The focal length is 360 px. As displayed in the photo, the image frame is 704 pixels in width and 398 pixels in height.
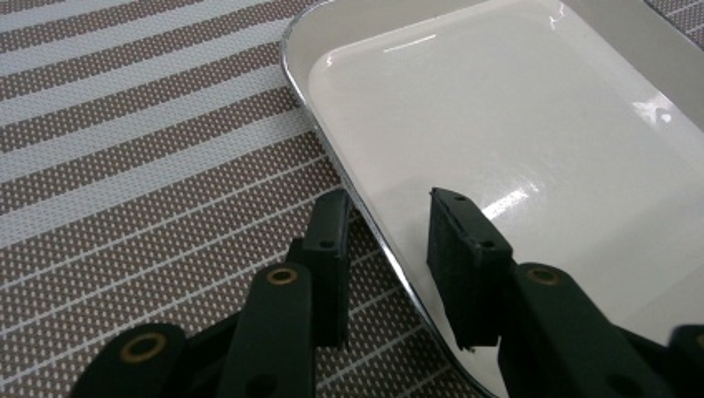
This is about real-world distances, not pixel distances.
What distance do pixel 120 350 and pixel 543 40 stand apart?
18.3 cm

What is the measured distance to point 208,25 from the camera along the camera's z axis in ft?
0.49

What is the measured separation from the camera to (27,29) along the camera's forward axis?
142mm

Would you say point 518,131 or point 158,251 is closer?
point 158,251

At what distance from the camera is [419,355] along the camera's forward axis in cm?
10.0

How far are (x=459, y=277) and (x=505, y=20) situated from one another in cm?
13.7

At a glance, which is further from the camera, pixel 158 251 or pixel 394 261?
pixel 158 251

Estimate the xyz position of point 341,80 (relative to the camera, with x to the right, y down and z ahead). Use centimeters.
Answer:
(-0.4, -4.6, 14.0)

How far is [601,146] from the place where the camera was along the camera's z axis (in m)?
0.14

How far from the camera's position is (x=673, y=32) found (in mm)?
143

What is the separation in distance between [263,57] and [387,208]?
0.08 m

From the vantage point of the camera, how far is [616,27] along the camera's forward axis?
0.509 feet

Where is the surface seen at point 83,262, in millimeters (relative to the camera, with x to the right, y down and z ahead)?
(-79, 19, 105)

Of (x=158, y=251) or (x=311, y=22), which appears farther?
(x=311, y=22)

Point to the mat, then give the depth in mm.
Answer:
(123, 166), 119 mm

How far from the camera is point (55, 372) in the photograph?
0.305ft

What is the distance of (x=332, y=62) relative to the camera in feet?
0.47

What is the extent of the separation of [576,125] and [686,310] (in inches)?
2.80

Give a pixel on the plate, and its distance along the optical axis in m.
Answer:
(515, 125), 0.137 m
